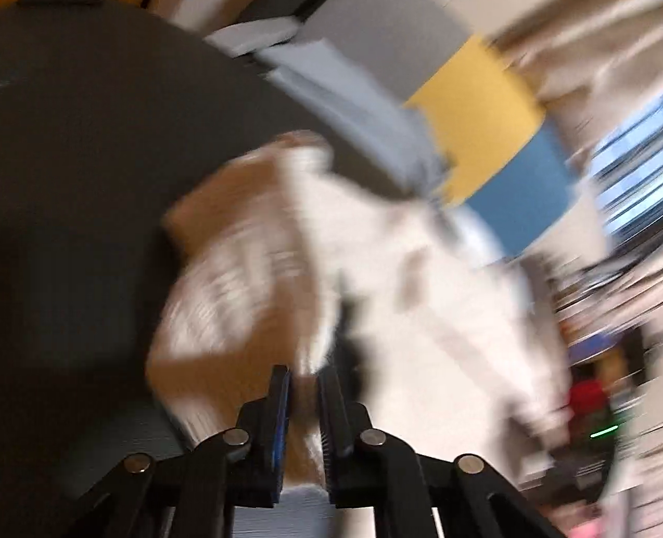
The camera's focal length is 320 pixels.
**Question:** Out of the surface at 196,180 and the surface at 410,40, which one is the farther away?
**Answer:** The surface at 410,40

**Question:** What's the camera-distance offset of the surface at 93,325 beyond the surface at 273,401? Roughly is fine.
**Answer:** Approx. 39 mm

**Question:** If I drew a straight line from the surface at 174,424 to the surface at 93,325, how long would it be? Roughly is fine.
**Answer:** Approx. 67 mm

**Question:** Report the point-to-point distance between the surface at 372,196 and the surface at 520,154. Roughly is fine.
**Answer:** Approx. 844 mm

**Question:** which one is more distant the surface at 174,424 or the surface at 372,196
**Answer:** The surface at 372,196

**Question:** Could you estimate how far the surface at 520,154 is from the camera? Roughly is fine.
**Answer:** Approx. 904 mm

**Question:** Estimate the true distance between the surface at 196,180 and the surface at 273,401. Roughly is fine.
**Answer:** Approx. 192 mm

